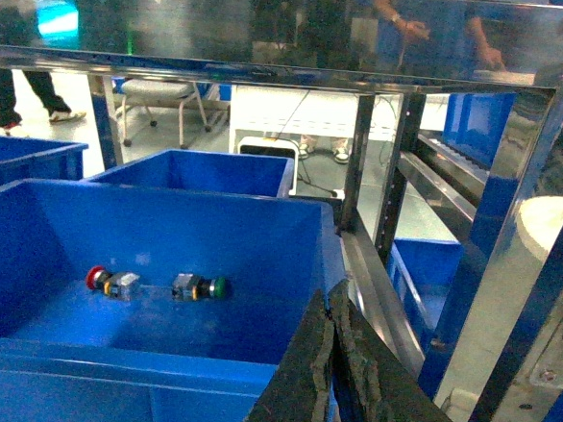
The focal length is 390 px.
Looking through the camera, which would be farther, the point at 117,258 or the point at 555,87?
the point at 117,258

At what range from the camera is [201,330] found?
1.785ft

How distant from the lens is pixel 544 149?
22.4 cm

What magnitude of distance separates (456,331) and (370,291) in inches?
16.02

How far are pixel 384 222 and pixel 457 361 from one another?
765 millimetres

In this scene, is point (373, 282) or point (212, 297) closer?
point (212, 297)

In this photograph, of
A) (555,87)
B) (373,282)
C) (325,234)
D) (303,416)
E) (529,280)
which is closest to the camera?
(303,416)

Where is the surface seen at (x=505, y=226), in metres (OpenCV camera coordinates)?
(0.148, 0.010, 0.248)

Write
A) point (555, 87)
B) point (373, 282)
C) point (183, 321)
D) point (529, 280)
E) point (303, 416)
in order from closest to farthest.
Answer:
point (303, 416), point (555, 87), point (529, 280), point (183, 321), point (373, 282)

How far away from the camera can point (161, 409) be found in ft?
0.91

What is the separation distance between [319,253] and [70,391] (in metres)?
0.29

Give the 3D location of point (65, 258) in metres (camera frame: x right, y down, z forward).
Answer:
(-0.353, 0.078, 0.639)

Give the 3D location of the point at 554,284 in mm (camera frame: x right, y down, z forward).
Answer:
(226, 60, 308)

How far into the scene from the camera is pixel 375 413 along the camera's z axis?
63mm

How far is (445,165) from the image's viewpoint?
785 millimetres

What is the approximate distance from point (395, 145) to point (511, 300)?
27.95 inches

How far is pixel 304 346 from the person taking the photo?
0.08 m

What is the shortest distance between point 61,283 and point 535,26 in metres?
0.69

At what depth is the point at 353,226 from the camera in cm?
101.6

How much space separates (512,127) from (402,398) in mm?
229

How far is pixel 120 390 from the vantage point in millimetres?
275

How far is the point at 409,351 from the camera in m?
0.54

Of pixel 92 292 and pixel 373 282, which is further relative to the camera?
pixel 373 282
